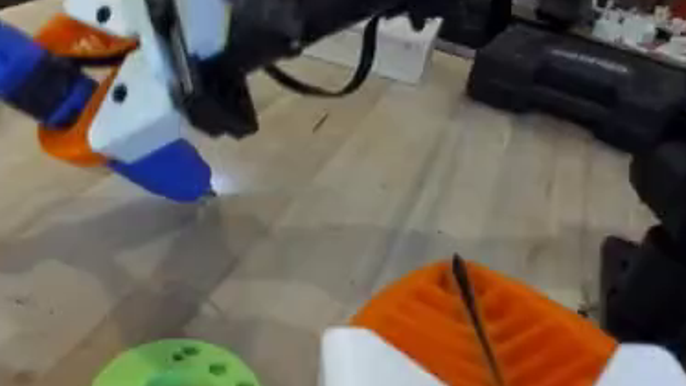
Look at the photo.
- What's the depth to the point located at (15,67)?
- Somewhere near 0.326m.
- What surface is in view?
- A light wooden tabletop
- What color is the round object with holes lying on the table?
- Green
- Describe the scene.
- A wooden table is seen from a gripper with an orange ribbed finger pad and white parts at the bottom edge. Another device with blue, orange and white parts reaches in from the upper left, and a round green object with holes sits at the bottom. A black case lies toward the back right, with some clutter behind it.
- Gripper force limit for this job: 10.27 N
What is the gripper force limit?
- 10.27 N
